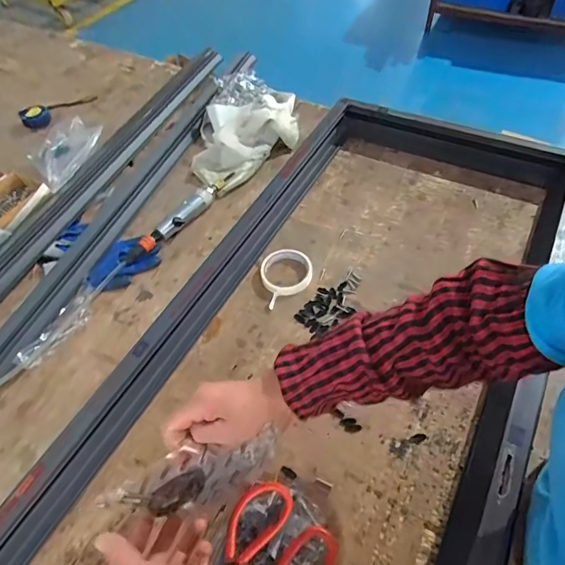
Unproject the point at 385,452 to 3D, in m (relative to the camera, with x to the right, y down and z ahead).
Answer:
(0.141, 0.234, 0.561)

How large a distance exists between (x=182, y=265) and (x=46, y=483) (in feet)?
1.32

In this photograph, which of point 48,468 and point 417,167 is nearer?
point 48,468

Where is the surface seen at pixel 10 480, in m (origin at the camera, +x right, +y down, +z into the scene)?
(-0.381, 0.277, 0.571)

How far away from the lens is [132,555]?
1.272 ft

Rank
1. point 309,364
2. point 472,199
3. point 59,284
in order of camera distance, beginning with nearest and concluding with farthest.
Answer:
point 309,364 → point 59,284 → point 472,199

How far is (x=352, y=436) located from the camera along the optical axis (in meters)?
0.58

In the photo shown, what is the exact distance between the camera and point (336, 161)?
0.93 m

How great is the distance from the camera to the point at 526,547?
451 millimetres

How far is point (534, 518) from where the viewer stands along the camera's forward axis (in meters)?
0.44

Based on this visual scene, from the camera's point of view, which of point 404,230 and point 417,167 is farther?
point 417,167

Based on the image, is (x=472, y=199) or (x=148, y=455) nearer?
(x=148, y=455)

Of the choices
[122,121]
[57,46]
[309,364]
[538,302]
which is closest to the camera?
[538,302]

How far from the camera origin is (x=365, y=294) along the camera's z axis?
0.71 m

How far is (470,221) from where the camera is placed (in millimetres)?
791

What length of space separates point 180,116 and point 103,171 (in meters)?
0.24

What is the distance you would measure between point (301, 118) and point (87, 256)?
0.60m

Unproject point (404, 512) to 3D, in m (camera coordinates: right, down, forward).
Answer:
(0.155, 0.291, 0.518)

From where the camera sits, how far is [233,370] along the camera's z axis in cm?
64.4

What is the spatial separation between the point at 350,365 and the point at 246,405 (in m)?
0.12

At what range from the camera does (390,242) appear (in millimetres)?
770

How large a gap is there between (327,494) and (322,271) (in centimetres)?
36.5

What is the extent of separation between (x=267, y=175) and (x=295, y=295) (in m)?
0.33
